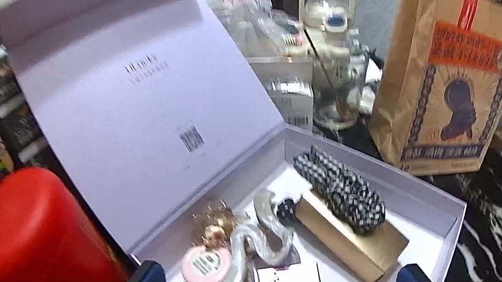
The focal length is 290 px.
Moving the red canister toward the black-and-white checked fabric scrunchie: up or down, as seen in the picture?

up

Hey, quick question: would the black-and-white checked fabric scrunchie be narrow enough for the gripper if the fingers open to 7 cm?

yes

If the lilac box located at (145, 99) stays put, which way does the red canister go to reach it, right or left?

right

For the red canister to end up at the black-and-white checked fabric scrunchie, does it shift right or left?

right

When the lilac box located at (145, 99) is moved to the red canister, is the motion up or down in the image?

down

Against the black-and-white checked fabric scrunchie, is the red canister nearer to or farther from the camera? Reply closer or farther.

closer

